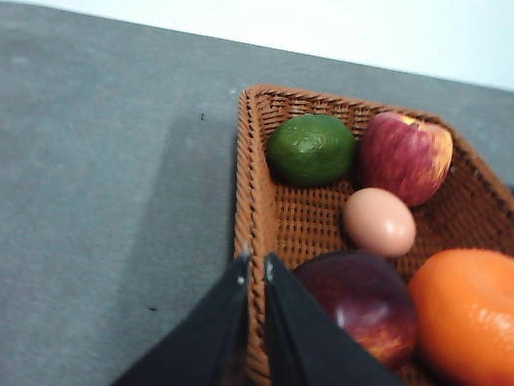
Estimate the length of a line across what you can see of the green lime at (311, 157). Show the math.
Actual size ≈ 5.8 cm
Edge pixels: (311, 114), (311, 187)
Apparent size = 187 − 114 = 73 px
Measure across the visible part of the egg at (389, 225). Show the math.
Actual size ≈ 5.0 cm
Edge pixels: (343, 209), (415, 234)
Apparent size = √((415 − 343)² + (234 − 209)²) = 76 px
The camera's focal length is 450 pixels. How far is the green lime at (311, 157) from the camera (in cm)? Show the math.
Distance from the camera = focal length × actual size / apparent size = 450 × 5.8 / 73 = 35.8 cm
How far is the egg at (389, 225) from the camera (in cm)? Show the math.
Distance from the camera = focal length × actual size / apparent size = 450 × 5.0 / 76 = 29.6 cm
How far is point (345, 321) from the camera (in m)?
0.19
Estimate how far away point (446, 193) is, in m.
0.36
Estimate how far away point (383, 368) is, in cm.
7.5
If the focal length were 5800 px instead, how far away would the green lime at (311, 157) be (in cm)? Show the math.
Distance from the camera = focal length × actual size / apparent size = 5800 × 5.8 / 73 = 460.8 cm
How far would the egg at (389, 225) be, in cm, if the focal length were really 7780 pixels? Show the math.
Distance from the camera = focal length × actual size / apparent size = 7780 × 5.0 / 76 = 511.8 cm
